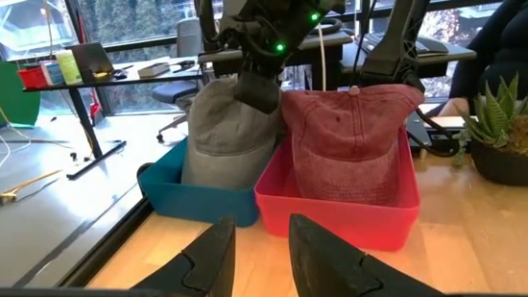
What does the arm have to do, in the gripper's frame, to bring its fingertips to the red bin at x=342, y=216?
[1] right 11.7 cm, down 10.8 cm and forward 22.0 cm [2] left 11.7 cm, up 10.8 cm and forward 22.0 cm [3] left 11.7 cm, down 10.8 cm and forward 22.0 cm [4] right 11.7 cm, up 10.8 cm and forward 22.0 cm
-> [1]
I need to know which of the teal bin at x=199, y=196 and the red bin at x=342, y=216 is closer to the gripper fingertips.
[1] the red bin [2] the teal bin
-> [1]
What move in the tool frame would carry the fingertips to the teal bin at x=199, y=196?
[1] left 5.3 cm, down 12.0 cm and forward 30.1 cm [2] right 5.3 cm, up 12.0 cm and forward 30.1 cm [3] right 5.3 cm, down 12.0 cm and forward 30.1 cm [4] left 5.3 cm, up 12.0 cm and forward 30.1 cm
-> [1]
